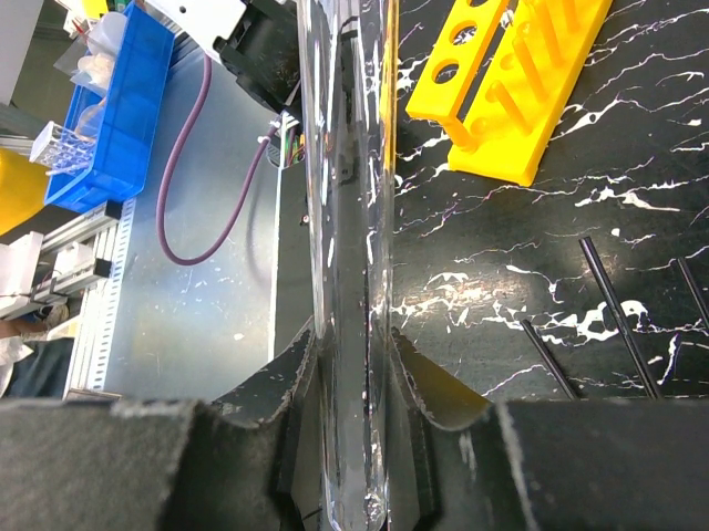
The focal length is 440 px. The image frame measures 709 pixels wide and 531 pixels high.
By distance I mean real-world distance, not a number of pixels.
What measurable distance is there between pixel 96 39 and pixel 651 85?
0.849m

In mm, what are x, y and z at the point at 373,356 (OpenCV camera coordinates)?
(4, 22, 113)

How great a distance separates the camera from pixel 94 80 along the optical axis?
774 millimetres

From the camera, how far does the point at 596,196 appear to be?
0.319m

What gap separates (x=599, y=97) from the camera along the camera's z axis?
1.108ft

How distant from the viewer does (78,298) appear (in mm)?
759

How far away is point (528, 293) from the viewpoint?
12.90 inches

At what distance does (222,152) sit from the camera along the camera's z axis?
2.024 feet

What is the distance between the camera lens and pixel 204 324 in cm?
53.2

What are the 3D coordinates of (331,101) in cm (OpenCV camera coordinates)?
(-0.6, -3.7, 9.4)

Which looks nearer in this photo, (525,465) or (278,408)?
(525,465)

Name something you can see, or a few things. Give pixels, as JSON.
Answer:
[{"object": "glass tube", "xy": [349, 277]}]

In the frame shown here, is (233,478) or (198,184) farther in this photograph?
(198,184)

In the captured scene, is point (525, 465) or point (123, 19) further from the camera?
point (123, 19)

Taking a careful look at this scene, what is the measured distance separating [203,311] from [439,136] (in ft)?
1.145

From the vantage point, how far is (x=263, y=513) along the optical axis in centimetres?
6.3

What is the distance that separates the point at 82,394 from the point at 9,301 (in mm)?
355

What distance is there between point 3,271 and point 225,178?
1.940ft
